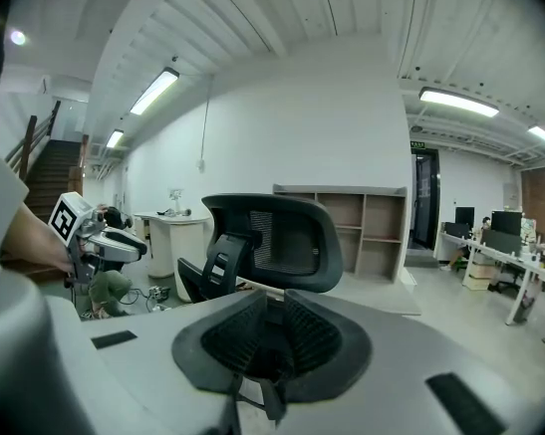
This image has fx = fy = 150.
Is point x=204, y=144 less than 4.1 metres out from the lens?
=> yep
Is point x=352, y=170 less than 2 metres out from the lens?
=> yep
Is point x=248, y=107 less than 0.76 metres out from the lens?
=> nope
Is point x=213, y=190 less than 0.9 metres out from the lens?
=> nope
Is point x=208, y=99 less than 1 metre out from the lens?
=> nope
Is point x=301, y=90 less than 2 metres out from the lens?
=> yep
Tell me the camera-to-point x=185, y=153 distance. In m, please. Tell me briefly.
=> Point x=185, y=153 lies at roughly 1.85 metres from the camera.
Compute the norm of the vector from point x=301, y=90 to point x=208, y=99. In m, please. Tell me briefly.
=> In the real scene, point x=301, y=90 and point x=208, y=99 are separated by 1.33 metres, point to point.
